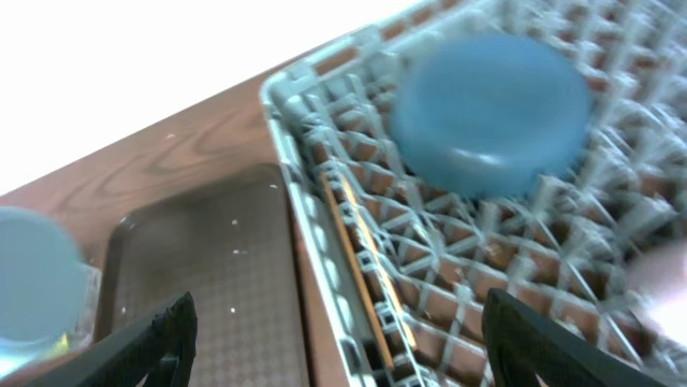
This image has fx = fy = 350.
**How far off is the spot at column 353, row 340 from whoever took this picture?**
The depth is 29.6 centimeters.

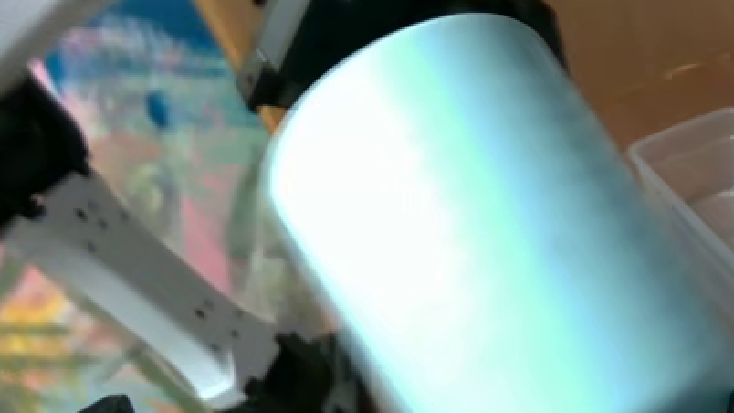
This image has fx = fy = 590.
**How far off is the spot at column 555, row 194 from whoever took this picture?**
The depth is 9.5 centimeters.

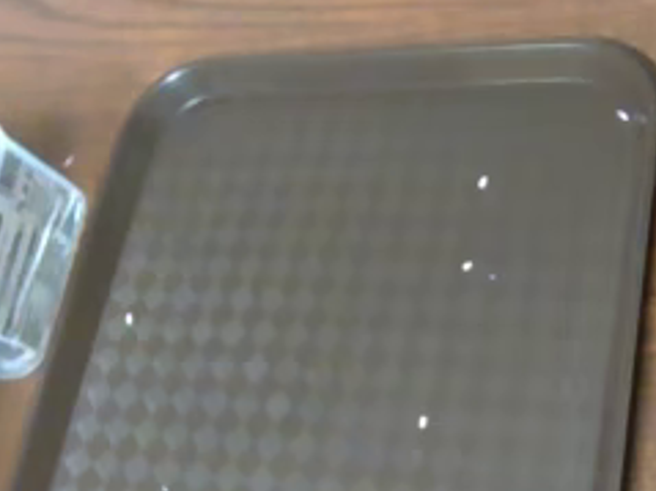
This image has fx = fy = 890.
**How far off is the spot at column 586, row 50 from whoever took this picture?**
The depth is 42.3 centimeters.

